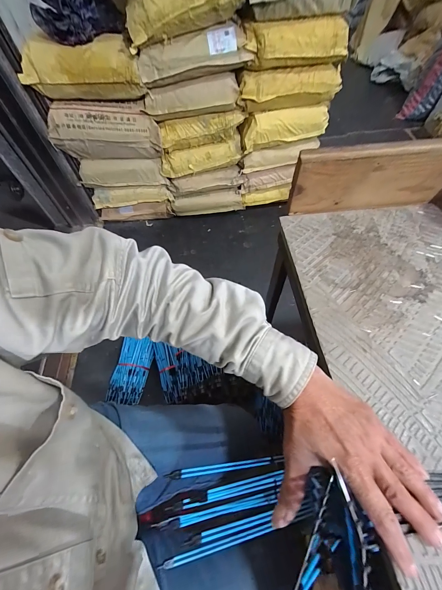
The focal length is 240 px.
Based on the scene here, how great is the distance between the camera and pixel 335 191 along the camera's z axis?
379mm

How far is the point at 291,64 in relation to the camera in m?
0.98

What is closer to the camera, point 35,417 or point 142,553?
point 35,417

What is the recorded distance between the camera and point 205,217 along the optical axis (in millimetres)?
1436

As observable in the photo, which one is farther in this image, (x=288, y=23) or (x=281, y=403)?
(x=288, y=23)

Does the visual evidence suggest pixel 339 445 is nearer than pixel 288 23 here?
Yes

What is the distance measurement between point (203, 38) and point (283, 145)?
0.52 metres

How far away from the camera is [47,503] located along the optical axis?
0.17 m

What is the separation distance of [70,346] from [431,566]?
347 mm

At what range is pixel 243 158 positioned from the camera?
1.22m

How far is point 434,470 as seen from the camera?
0.755 feet

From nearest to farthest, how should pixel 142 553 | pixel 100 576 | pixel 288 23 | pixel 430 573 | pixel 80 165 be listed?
pixel 430 573, pixel 100 576, pixel 142 553, pixel 288 23, pixel 80 165

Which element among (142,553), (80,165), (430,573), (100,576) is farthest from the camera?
(80,165)

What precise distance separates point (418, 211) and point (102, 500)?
24.52 inches

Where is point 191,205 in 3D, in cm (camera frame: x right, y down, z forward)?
(-16.7, -51.0, 140.5)

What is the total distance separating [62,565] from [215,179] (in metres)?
1.40

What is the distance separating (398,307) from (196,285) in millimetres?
264

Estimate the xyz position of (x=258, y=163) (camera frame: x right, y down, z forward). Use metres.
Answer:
(0.190, -0.666, 1.242)

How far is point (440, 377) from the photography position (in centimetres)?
27.2

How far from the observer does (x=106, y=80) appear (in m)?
0.90

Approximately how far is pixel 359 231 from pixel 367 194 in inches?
2.40

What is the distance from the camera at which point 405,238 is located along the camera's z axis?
0.38 metres

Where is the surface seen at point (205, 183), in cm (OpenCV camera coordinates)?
(-8.2, -60.1, 132.4)
